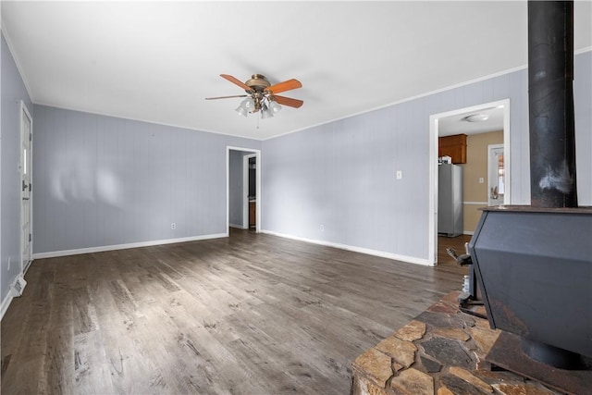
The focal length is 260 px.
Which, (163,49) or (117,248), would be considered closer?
(163,49)

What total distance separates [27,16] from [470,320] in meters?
3.72

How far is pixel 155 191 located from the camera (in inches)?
201

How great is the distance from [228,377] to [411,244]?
3141 mm

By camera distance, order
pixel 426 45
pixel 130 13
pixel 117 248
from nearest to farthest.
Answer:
pixel 130 13 → pixel 426 45 → pixel 117 248

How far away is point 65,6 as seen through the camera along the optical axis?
6.39ft

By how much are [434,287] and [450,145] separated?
4.67m

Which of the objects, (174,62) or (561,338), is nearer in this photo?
(561,338)

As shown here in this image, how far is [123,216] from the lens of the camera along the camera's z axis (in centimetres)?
474

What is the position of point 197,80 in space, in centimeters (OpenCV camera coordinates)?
(-121, -144, 316)

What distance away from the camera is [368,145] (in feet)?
14.2

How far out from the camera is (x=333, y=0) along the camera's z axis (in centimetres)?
188

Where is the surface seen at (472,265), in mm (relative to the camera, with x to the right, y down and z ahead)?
(697, 271, 1021)

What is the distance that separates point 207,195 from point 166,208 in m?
0.90

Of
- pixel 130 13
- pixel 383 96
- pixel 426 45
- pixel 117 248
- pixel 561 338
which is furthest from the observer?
pixel 117 248

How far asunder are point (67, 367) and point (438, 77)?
424 cm

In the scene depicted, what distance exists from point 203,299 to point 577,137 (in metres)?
4.03

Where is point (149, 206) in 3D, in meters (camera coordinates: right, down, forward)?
(-2.85, 0.18, 5.02)

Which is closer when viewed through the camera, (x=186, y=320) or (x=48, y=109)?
(x=186, y=320)

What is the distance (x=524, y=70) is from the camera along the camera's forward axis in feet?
9.21

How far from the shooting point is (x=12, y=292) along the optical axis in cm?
248

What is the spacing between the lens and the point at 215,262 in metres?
3.85

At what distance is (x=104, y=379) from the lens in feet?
4.70
